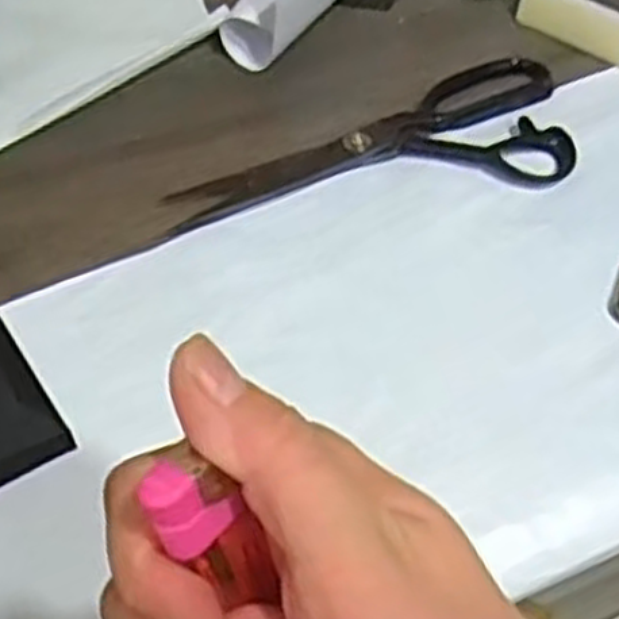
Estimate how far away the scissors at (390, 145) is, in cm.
61.2
